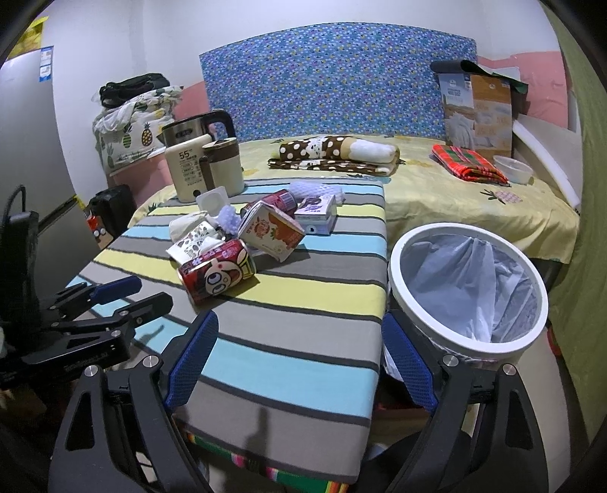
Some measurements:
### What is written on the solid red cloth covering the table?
The tablecloth is striped, not solid red.

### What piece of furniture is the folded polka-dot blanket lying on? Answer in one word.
Bed

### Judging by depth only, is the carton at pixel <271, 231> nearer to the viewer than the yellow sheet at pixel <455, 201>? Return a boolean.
true

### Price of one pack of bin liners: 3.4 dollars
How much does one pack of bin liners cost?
3.4 dollars

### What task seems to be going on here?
The robot seems to be clearing rubbish off the table and into a bin.

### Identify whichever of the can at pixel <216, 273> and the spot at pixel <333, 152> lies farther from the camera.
spot at pixel <333, 152>

